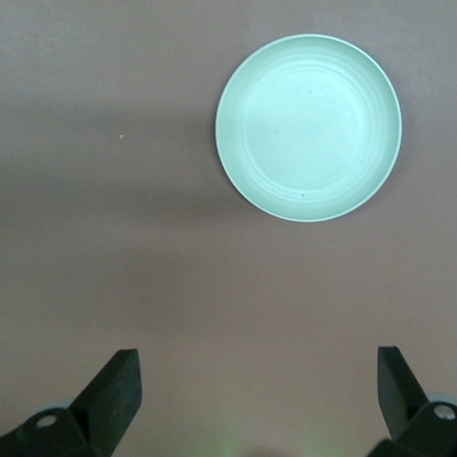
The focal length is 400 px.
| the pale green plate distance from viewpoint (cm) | 50.3 |
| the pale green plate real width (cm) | 22.7 |
